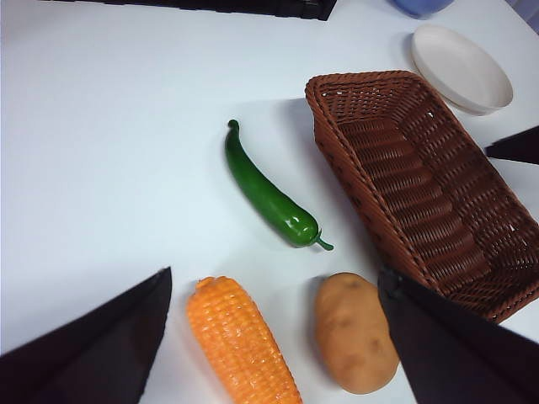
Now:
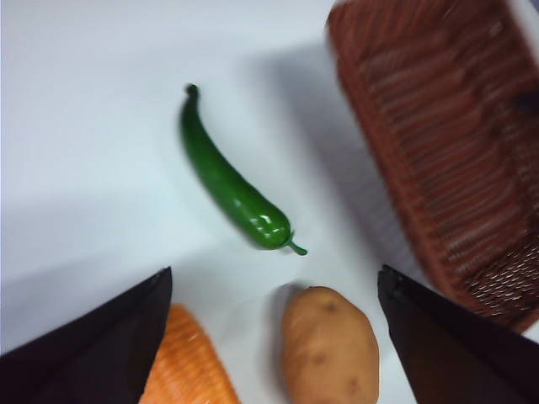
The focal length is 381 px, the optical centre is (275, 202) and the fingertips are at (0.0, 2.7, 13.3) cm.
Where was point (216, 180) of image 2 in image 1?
[254, 189]
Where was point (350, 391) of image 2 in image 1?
[373, 350]
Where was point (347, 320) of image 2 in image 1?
[367, 293]
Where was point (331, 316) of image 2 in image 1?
[354, 291]
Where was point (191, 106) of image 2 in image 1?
[233, 136]
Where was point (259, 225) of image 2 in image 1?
[292, 225]
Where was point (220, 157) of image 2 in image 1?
[257, 172]
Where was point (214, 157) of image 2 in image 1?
[252, 172]
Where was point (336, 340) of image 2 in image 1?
[359, 307]
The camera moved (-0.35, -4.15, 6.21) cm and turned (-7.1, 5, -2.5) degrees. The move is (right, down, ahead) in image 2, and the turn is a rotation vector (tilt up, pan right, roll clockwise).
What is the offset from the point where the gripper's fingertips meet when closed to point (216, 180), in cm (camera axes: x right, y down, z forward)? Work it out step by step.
In image 1: (254, 189)
Lens distortion: small
Without the rotation = (254, 189) rotated by (7.1, -5, 2.5) degrees = (222, 139)
Shift in y = 139 − 180 = -41 px
Pixels from centre = 139 − 202 = -63 px
Depth = (focal length × move down − pixels from centre × move ahead) ÷ shift = (381 × (-4.15) − (-63) × 6.21) ÷ (-41) = (-1581.15 − (-391.23)) ÷ (-41) = -1189.92 ÷ (-41) = 29.0 cm
Right of the camera = (x − centre x) × depth ÷ focal length = (216 − 275) × 29.0 ÷ 381 = -4.5 cm
Down from the camera = (y − centre y) × depth ÷ focal length = (180 − 202) × 29.0 ÷ 381 = -1.7 cm
Offset = (right, down, depth) − fingertips = (-4.5, -1.7, 29.0) − (0.0, 2.7, 13.3) = (-4.5, -4.4, 15.7) cm
Between the fingers? no
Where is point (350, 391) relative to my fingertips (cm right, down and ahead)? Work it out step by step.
In image 1: (373, 350)
Lens distortion: small
Without the rotation = (373, 350) rotated by (7.1, -5, 2.5) degrees = (330, 299)
Shift in y = 299 − 391 = -92 px
Pixels from centre = 299 − 202 = 97 px
Depth = (focal length × move down − pixels from centre × move ahead) ÷ shift = (381 × (-4.15) − 97 × 6.21) ÷ (-92) = (-1581.15 − 602.37) ÷ (-92) = -2183.52 ÷ (-92) = 23.7 cm
Right of the camera = (x − centre x) × depth ÷ focal length = (350 − 275) × 23.7 ÷ 381 = 4.7 cm
Down from the camera = (y − centre y) × depth ÷ focal length = (391 − 202) × 23.7 ÷ 381 = 11.8 cm
Offset = (right, down, depth) − fingertips = (4.7, 11.8, 23.7) − (0.0, 2.7, 13.3) = (4.7, 9.1, 10.4) cm
Between the fingers? no
